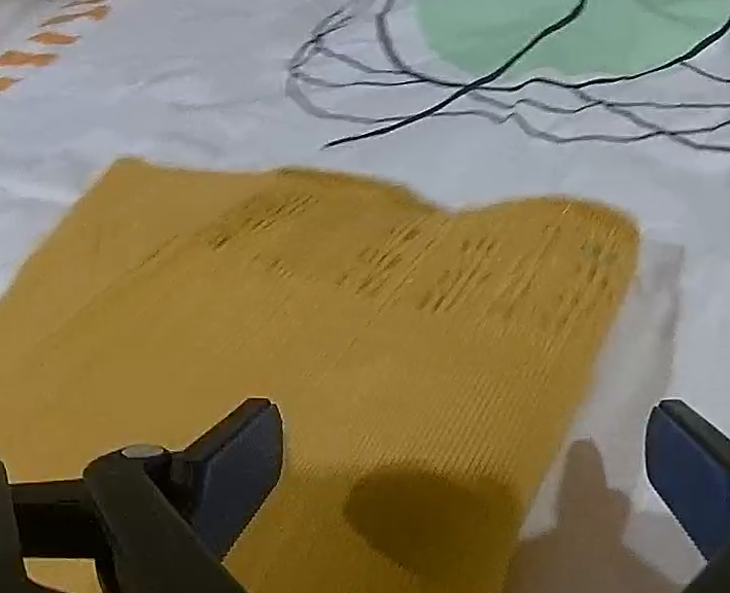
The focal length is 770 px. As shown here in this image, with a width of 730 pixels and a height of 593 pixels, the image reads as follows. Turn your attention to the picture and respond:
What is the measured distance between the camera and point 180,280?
0.244 metres

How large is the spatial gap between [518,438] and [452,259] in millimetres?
63

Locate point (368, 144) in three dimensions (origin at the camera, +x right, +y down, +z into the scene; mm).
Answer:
(1, -67, 338)

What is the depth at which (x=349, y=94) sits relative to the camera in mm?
380

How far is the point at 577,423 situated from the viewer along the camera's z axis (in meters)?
0.193

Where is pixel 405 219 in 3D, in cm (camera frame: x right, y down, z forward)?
(1.3, -2.4, 24.1)

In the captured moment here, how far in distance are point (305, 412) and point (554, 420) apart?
0.061 m

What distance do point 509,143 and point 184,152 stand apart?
16.1 centimetres

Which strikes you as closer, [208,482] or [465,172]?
[208,482]

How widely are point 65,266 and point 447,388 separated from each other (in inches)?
6.15

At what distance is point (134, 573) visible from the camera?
0.233 feet

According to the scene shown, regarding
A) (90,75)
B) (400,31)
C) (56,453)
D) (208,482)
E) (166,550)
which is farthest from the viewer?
(90,75)

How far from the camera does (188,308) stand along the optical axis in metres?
0.233

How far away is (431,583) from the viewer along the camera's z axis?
15.2cm

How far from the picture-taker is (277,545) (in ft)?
0.544

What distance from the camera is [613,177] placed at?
26.6 centimetres

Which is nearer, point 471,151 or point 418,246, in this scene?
point 418,246

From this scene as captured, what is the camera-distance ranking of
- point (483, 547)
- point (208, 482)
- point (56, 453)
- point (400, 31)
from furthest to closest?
point (400, 31) > point (56, 453) > point (483, 547) > point (208, 482)

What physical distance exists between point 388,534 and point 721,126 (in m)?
0.205

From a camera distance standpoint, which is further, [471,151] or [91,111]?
[91,111]

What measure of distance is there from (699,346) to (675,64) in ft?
0.542

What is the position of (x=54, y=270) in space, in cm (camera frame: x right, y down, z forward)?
(-11.5, -0.8, 26.7)

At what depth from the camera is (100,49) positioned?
508mm
